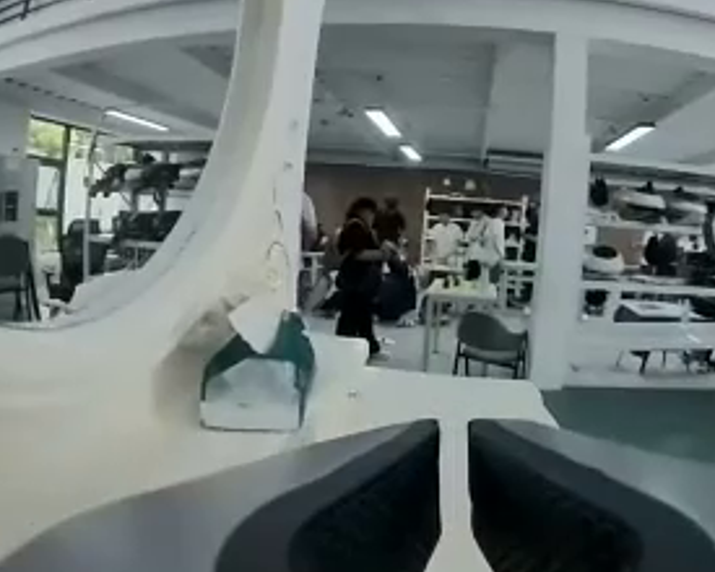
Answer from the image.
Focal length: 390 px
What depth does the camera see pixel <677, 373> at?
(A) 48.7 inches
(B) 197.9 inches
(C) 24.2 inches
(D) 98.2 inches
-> D
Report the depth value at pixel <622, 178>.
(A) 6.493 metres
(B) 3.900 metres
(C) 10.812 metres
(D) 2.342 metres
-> D
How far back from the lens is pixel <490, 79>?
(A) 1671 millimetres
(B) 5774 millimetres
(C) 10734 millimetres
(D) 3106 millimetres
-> D
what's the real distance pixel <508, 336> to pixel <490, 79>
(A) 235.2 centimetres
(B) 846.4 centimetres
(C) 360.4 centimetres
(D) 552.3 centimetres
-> A
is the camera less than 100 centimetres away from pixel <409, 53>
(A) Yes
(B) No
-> B
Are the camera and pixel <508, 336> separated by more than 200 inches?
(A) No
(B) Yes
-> A
